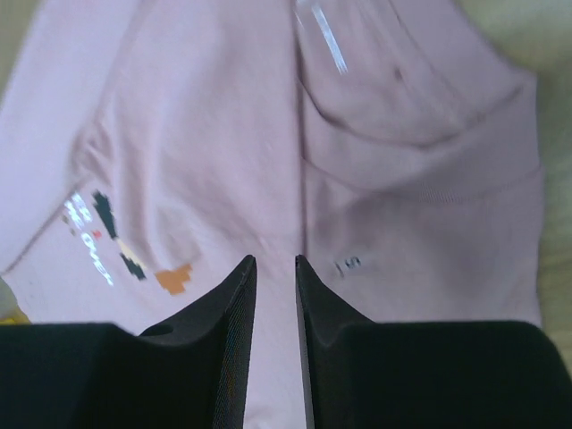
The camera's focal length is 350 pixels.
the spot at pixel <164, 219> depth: 0.249 metres
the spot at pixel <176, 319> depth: 0.083 metres
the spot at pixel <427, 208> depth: 0.149 metres
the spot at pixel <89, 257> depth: 0.333 metres
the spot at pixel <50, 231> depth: 0.365 metres
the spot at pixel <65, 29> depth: 0.237 metres
